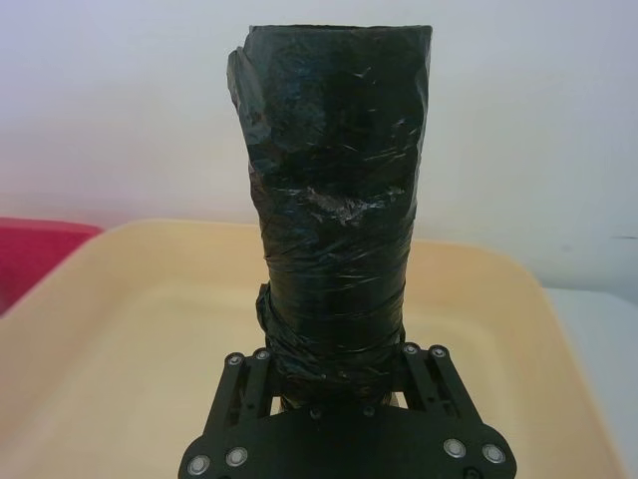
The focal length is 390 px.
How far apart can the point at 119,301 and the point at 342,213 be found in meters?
0.322

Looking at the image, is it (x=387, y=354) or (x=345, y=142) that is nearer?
(x=345, y=142)

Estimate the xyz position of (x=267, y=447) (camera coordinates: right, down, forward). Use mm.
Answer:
(-14, 54, 102)

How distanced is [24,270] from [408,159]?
408 millimetres

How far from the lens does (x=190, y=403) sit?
0.934 feet

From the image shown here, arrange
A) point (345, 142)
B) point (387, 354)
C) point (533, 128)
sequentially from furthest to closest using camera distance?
1. point (533, 128)
2. point (387, 354)
3. point (345, 142)

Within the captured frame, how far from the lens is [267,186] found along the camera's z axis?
0.327 feet

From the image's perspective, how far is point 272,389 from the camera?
5.32 inches

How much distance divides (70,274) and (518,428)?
349mm

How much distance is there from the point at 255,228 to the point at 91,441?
193 mm

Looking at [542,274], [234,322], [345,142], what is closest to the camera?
[345,142]

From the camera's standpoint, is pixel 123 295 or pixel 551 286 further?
pixel 551 286

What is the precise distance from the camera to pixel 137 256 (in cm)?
35.5

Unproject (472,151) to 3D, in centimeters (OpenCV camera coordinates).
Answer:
(12.6, -7.4, 32.5)

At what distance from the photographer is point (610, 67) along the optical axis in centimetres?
26.9

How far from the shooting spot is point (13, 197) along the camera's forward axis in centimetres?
42.6

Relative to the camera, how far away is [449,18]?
0.886 ft

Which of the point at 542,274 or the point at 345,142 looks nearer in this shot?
the point at 345,142

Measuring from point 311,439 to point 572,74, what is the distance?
0.991 feet

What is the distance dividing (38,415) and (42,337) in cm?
5.4

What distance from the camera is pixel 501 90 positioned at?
0.291 m

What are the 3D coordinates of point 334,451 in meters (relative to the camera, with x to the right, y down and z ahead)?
(0.004, 0.055, 0.101)

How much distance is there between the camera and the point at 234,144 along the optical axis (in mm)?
357
